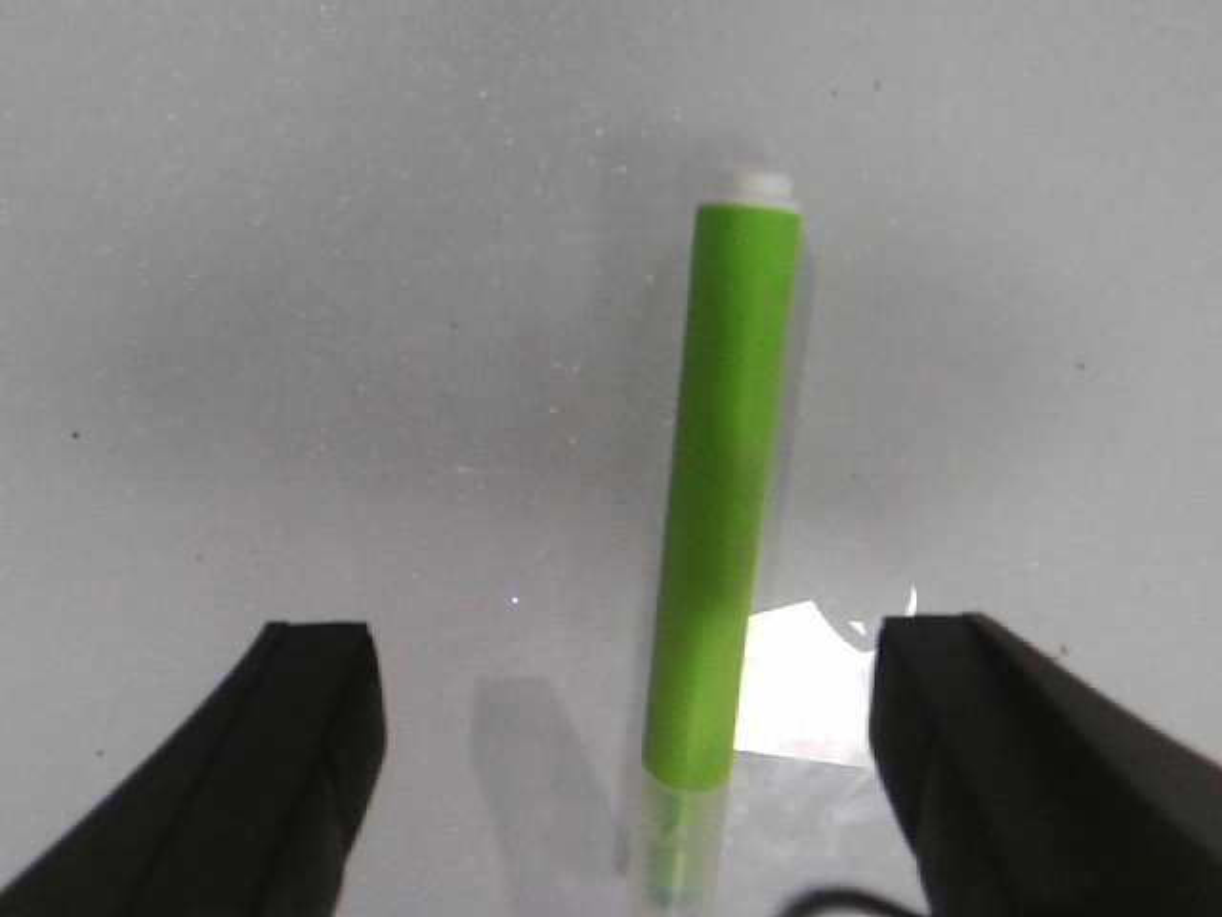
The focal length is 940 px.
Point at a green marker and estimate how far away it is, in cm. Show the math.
Pixel: (745, 249)
Opposite edges: (665, 540), (756, 549)
Size in pixels = √((756 - 665)² + (549 - 540)²) = 91 px
Real size ≈ 1.4 cm
Distance from the camera = focal length · real size / size in pixels = 940 · 1.4 / 91 = 14.5 cm
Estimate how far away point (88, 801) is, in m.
0.17
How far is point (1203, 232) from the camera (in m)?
0.14
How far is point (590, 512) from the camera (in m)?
0.16
